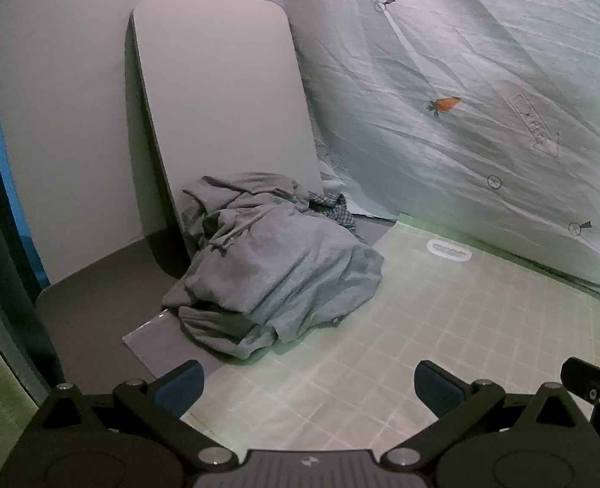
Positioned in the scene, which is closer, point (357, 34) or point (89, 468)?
point (89, 468)

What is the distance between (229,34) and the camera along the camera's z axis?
1.760 ft

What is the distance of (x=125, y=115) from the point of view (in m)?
0.470

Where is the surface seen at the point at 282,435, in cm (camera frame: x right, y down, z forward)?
(-2.0, 19.9, 29.3)

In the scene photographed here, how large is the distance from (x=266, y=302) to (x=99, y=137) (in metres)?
0.403

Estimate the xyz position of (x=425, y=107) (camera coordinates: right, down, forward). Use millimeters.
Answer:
(239, -274, 553)

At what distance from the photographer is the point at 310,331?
437mm

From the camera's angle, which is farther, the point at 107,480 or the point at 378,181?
the point at 378,181

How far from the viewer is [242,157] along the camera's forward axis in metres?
0.602

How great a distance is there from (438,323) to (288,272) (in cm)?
23.6

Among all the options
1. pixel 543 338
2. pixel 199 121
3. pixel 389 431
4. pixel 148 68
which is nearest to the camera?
pixel 389 431

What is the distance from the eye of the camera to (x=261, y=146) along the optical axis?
0.632 m

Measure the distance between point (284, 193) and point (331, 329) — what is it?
0.955 ft

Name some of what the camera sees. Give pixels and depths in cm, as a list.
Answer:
- white rounded board (220,95): 54.9 cm
- pale green grid mat (458,332): 41.3 cm

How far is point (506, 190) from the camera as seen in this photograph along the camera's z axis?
510 millimetres

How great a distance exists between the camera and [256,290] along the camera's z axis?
394mm

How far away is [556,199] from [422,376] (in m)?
0.552

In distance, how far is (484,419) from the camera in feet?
0.218
